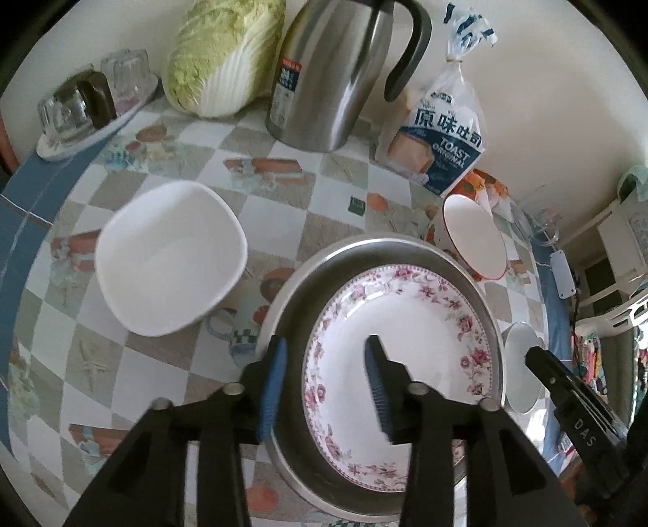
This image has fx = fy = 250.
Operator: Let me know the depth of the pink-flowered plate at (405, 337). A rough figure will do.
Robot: 20 cm
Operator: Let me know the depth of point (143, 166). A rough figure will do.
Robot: 22 cm
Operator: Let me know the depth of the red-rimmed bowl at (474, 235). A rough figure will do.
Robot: 28 cm
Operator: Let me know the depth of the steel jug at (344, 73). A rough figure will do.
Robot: 21 cm
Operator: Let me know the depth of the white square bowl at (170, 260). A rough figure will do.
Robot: 20 cm
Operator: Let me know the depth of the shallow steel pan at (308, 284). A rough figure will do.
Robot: 16 cm
